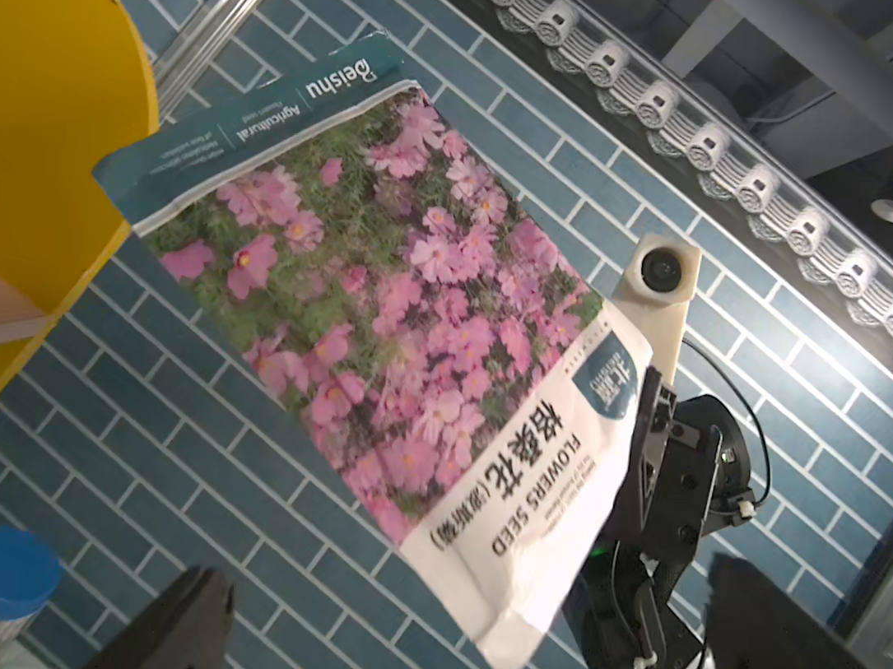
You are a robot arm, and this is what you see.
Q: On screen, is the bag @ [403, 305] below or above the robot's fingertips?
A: Above
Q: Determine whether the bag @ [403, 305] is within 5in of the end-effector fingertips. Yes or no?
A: Yes
